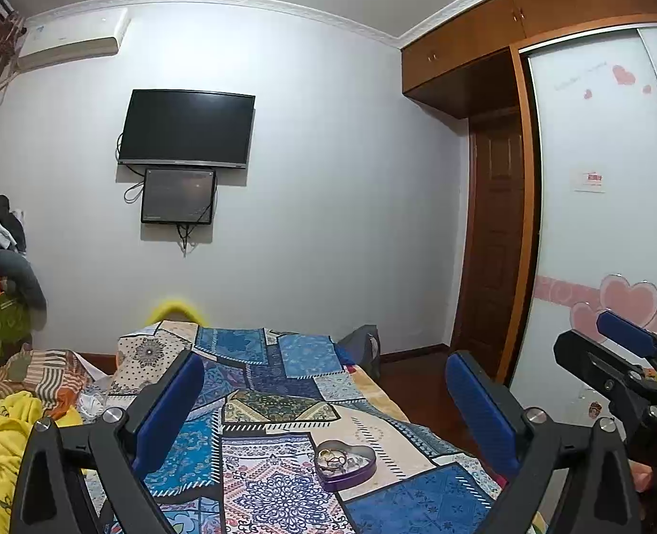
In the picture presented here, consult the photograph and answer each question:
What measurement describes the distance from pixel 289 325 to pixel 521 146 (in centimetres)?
200.1

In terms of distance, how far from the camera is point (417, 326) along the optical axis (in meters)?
2.208

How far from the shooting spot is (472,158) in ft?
6.762

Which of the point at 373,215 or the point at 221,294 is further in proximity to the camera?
the point at 373,215

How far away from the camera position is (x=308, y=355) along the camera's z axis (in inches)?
37.97

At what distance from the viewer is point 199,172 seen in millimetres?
1358

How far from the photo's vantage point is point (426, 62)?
5.129 ft

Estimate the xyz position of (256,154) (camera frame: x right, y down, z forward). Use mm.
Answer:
(-403, -634, 1532)

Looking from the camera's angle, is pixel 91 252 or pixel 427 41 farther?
pixel 427 41

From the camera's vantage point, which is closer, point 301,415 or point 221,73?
point 301,415

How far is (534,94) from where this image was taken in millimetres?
962

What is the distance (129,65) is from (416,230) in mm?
2235

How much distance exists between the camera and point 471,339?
204.5cm

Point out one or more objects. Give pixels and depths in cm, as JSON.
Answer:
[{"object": "purple heart-shaped tin", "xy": [346, 463], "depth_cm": 38.8}, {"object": "TV", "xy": [186, 129], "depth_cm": 129.1}, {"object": "patchwork bedspread", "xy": [276, 502], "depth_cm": 31.5}]

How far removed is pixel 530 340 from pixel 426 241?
3.860 feet

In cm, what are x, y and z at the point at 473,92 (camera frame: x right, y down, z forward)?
(99.4, -119.6, 157.6)

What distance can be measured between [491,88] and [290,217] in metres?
1.581

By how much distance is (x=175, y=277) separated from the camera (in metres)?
1.450
